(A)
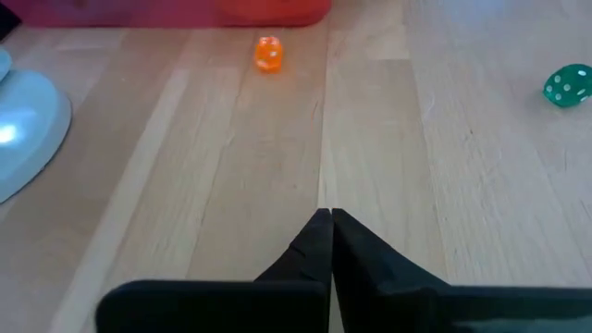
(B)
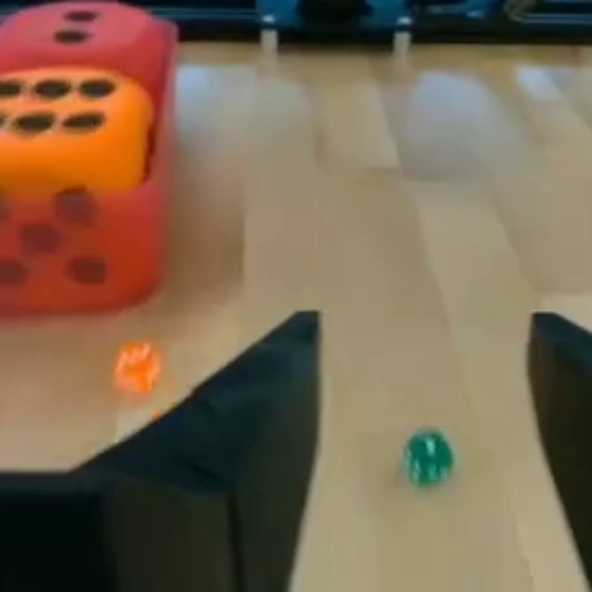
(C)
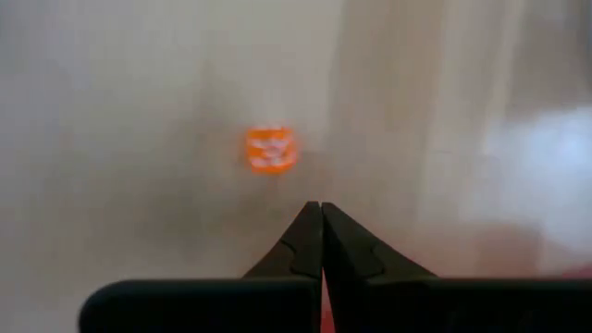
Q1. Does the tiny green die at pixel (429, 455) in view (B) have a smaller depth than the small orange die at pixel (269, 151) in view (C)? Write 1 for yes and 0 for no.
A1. 0

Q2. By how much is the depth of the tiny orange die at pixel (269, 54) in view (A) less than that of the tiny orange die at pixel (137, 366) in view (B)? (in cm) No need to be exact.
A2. 10 cm

